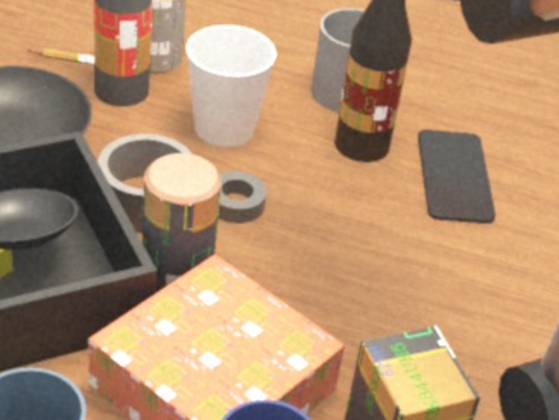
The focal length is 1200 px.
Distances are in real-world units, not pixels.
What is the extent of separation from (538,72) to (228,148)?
411mm

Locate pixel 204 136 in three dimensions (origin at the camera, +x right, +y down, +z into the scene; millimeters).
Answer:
(-79, -77, 1264)

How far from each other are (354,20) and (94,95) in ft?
0.977

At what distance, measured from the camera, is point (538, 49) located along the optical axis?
1473 millimetres

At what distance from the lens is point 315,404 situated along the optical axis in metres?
1.005

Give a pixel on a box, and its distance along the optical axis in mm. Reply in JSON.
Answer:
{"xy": [210, 359], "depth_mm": 962}

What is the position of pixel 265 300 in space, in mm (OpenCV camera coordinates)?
(-12, 77, 1018)

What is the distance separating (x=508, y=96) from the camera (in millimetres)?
1390

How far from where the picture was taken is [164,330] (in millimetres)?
980

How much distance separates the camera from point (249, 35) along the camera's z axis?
49.47 inches

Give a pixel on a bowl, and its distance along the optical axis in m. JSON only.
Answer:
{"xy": [8, 108], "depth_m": 1.270}

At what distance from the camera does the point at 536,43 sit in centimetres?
148.3

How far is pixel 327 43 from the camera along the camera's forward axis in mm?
1290

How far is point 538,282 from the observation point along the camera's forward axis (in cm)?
115.6
